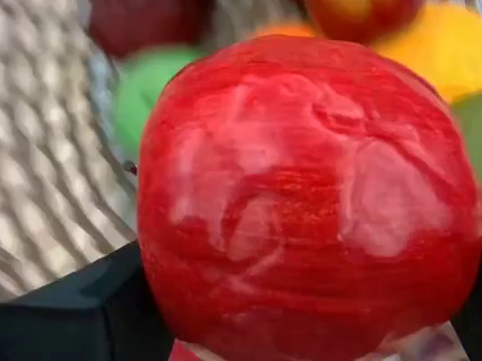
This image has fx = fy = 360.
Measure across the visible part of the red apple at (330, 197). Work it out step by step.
Actual size ≈ 6.9 cm
Opposite edges: (138, 197), (481, 197)
Size in the image = 481 - 138 = 343 px
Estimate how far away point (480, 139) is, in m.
0.145
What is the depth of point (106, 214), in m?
0.239
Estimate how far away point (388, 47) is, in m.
0.189
